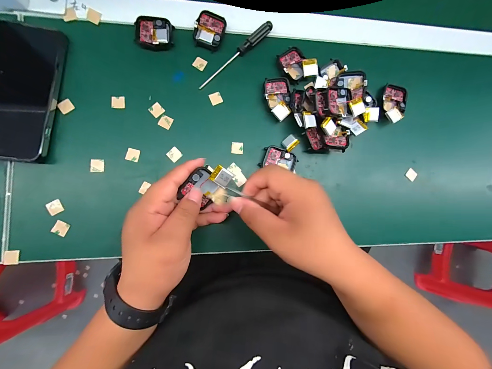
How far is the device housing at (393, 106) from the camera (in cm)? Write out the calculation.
Opposite edges: (395, 85), (391, 123)
Real span ~ 5.5 cm
Span in the image = sqrt((395 - 391)**2 + (123 - 85)**2) = 38 px
Focal length ~ 210 px
Depth = focal length * real span / span in the image = 210 * 5.5 / 38 = 30.4 cm
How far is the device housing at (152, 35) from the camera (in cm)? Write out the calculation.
Opposite edges: (135, 30), (174, 30)
Real span ~ 5.0 cm
Span in the image = 174 - 135 = 39 px
Depth = focal length * real span / span in the image = 210 * 5.0 / 39 = 26.9 cm
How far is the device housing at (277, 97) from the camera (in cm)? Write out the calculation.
Opposite edges: (276, 78), (279, 121)
Real span ~ 5.9 cm
Span in the image = sqrt((279 - 276)**2 + (121 - 78)**2) = 43 px
Depth = focal length * real span / span in the image = 210 * 5.9 / 43 = 28.8 cm
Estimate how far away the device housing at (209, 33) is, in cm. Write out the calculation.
Opposite edges: (215, 13), (202, 47)
Real span ~ 4.8 cm
Span in the image = sqrt((215 - 202)**2 + (47 - 13)**2) = 36 px
Depth = focal length * real span / span in the image = 210 * 4.8 / 36 = 28.0 cm
